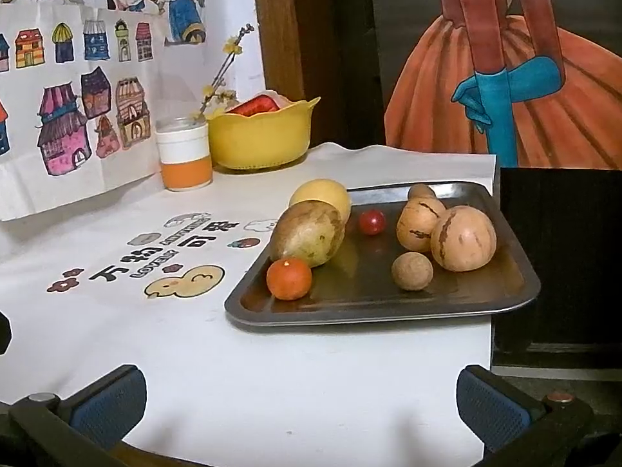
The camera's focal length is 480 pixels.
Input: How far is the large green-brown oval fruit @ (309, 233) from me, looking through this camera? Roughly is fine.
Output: About 36 centimeters from the camera.
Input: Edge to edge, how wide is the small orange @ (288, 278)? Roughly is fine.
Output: I'd estimate 3 centimeters.
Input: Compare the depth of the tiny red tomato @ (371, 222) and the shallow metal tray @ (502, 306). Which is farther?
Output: Looks like the tiny red tomato.
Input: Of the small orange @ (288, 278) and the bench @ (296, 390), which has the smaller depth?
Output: the bench
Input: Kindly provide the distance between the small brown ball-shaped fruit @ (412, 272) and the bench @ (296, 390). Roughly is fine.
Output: About 12 centimeters.
